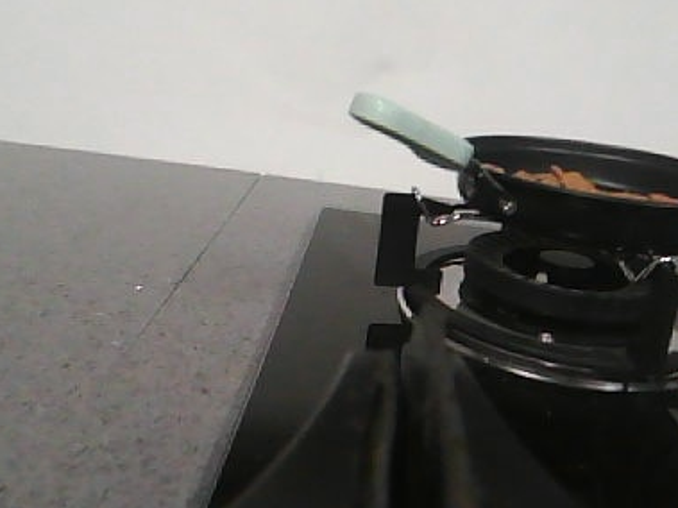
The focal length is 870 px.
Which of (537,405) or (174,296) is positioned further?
(174,296)

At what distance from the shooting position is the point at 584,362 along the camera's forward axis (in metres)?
0.396

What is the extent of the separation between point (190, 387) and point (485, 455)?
29.8 centimetres

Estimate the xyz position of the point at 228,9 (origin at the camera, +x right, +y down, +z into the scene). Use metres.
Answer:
(-0.089, -0.197, 0.710)

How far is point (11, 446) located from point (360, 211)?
1.269 feet

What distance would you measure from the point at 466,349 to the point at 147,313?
15.9 centimetres

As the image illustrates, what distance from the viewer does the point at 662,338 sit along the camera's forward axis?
0.395m

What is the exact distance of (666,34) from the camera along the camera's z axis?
68.6 centimetres

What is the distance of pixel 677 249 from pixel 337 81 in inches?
15.33

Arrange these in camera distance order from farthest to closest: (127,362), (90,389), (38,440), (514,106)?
(514,106), (127,362), (90,389), (38,440)

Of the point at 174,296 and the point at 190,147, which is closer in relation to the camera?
the point at 174,296

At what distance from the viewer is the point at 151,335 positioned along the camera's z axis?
423 mm

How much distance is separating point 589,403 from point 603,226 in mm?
80

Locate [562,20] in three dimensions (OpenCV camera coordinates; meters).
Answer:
(0.180, -0.188, 0.689)

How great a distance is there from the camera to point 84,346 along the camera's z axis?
40.7cm

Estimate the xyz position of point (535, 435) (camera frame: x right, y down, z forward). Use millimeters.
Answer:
(80, 74, 357)

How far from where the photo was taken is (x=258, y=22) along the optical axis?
0.711 metres

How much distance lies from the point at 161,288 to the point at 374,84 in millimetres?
312

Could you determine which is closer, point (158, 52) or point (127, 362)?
point (127, 362)

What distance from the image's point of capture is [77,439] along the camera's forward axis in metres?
0.332

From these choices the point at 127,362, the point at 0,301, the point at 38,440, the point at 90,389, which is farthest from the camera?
the point at 0,301

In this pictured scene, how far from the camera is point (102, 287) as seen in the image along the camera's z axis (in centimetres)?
47.7

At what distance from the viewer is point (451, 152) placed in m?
0.392
